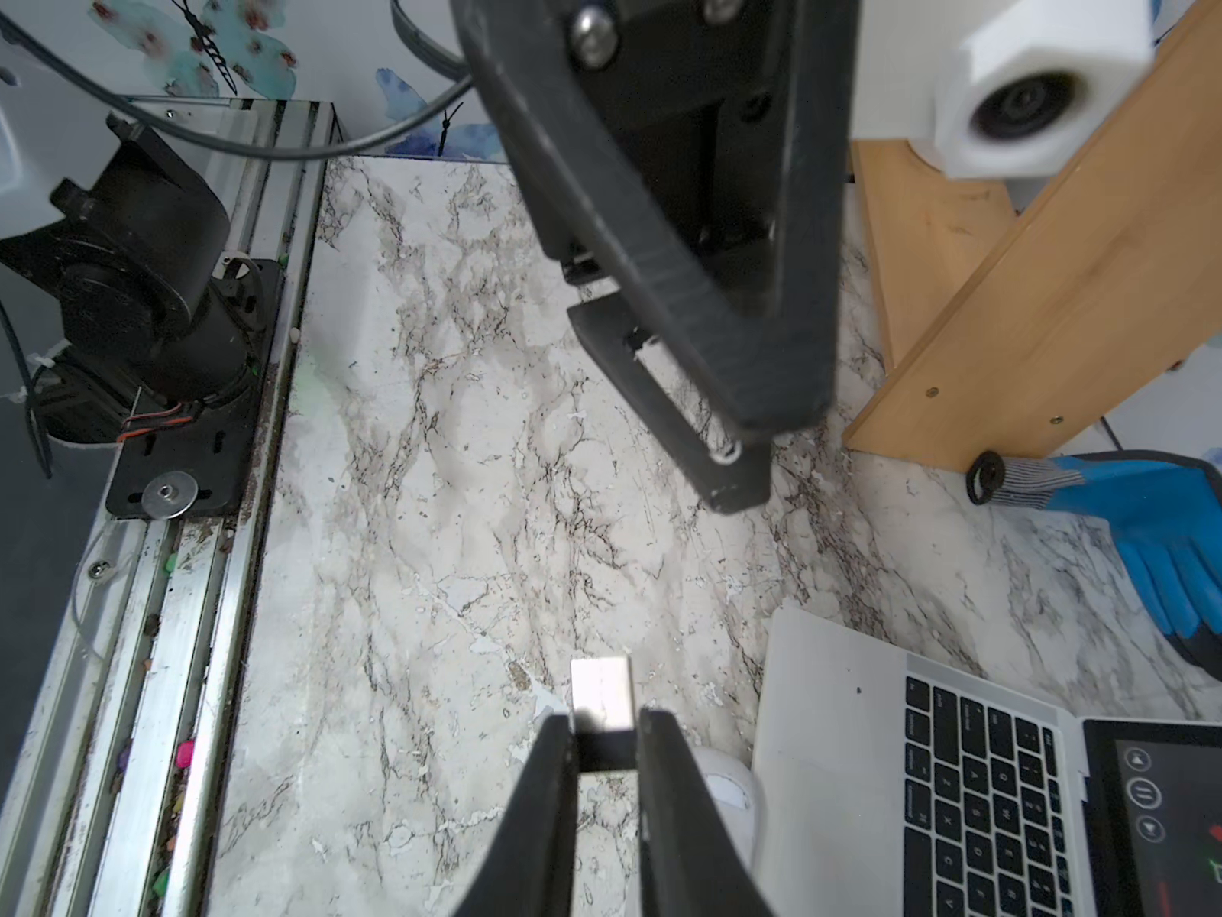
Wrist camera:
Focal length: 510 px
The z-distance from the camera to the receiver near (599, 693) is ten centimetres.
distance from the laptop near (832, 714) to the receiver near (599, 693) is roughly twenty-nine centimetres
